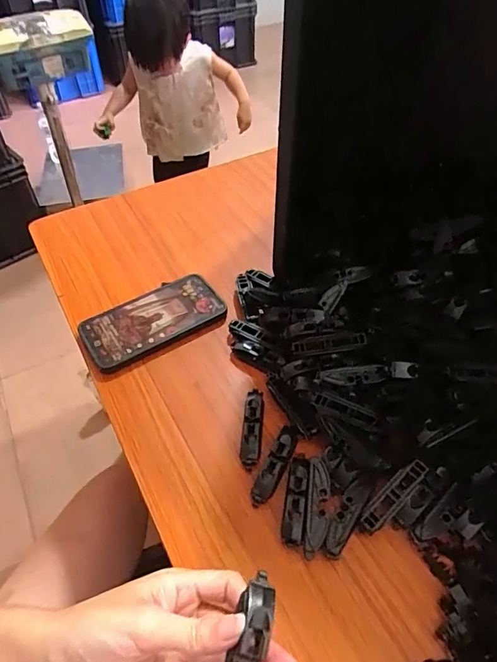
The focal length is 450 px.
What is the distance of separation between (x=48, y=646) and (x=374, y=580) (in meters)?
0.236

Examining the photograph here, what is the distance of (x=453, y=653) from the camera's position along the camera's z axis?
0.322 meters

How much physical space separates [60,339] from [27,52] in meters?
0.741

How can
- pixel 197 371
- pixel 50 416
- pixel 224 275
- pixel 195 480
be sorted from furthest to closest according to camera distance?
pixel 50 416 → pixel 224 275 → pixel 197 371 → pixel 195 480

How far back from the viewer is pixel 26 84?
1.217 metres

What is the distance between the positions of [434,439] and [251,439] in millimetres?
164

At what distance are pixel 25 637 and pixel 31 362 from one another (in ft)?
3.829

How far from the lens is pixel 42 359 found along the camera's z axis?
1.296m

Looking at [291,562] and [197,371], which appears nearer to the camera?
[291,562]

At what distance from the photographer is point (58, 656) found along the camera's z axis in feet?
0.789

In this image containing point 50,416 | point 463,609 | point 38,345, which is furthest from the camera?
point 38,345

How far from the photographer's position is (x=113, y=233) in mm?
685

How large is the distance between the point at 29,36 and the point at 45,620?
1.333 meters

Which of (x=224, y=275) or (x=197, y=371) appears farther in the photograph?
(x=224, y=275)

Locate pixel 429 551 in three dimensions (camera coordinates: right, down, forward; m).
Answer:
(0.145, 0.177, 0.366)

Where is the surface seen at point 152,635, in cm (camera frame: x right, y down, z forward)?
(-5.1, 16.2, 24.1)

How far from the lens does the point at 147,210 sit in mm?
697

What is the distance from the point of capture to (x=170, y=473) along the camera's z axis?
16.38 inches

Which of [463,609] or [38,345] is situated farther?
[38,345]

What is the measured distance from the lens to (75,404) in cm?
121.4

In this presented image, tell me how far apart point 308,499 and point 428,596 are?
11.2cm

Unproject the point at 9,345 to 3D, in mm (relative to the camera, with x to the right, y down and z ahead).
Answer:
(-702, 42, 1335)

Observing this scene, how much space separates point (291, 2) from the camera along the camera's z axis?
1.136 feet
